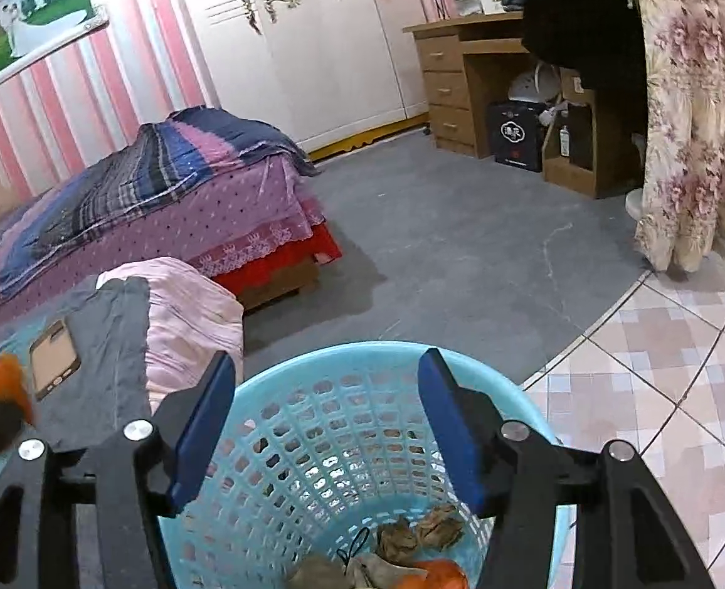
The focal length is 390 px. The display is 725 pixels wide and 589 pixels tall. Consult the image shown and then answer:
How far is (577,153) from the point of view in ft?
4.292

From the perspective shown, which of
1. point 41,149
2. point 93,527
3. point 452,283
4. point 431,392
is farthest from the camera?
point 41,149

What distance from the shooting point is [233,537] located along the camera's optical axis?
0.811ft

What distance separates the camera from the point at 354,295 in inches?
46.67

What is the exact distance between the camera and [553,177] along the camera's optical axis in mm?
1459

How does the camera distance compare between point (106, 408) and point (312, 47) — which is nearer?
point (106, 408)

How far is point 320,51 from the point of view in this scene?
204.9 centimetres

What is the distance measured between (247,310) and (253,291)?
0.120 metres

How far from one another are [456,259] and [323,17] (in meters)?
1.829

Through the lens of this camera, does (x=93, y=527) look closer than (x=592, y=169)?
Yes

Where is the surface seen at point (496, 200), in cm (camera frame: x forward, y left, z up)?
(146.8, -54.8, 36.7)

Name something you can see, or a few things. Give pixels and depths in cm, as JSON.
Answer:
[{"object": "blue basket", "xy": [512, 394], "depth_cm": 22.3}]

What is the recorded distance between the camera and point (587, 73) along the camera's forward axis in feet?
2.980

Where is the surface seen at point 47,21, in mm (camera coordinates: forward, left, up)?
(1500, 2201, 1882)

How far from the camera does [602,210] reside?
1.218 m

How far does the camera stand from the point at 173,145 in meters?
1.275

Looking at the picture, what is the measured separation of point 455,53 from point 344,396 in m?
1.805

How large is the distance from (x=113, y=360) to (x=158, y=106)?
8.806 feet
